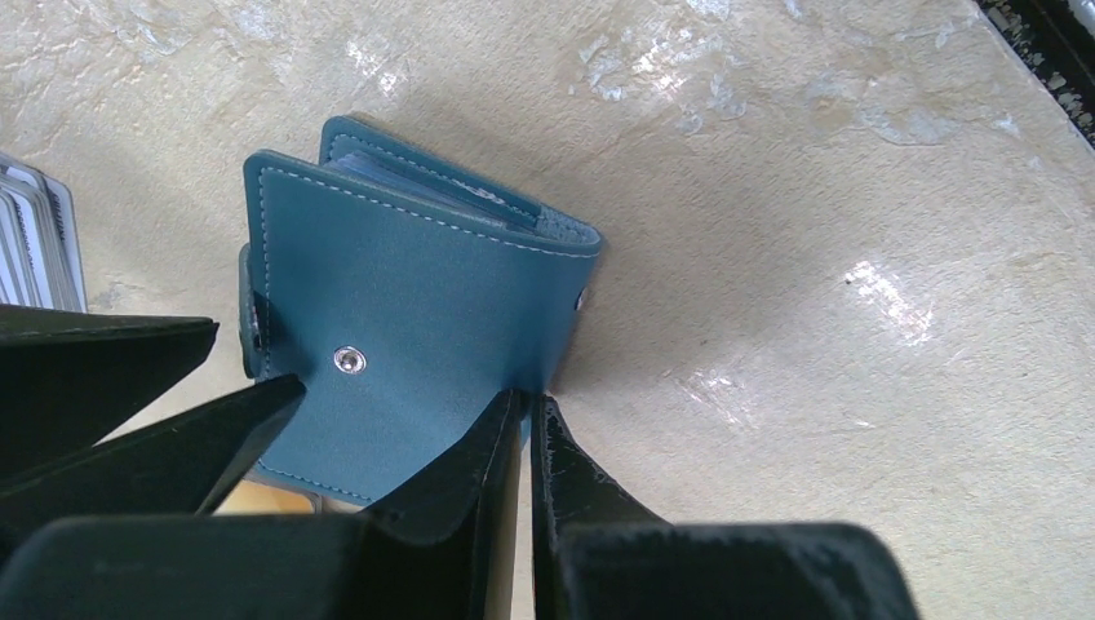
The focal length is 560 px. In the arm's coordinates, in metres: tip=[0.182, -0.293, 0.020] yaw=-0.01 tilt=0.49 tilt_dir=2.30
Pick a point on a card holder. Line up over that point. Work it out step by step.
Card holder: pixel (416, 271)
Where the gripper would land: (541, 382)
Offset right in the picture ≈ -0.022 m
Offset up in the picture ≈ 0.039 m
Picture right, in the arm's axes = (cos(yaw), sin(yaw)) = (cos(-0.01), sin(-0.01)) = (1.000, -0.010)
Picture up, in the arm's axes = (-sin(yaw), cos(yaw)) = (0.010, 1.000)
Move = offset right × picture right + offset up × picture up = -0.022 × (1.000, -0.010) + 0.039 × (0.010, 1.000) = (-0.022, 0.039) m
Goal = tip + move = (0.182, -0.293) + (-0.022, 0.039) = (0.160, -0.254) m
Length of the move = √((-0.022)² + 0.039²) = 0.045 m
Lined up to begin with (within 0.02 m)? 0.045 ≥ 0.02, so no
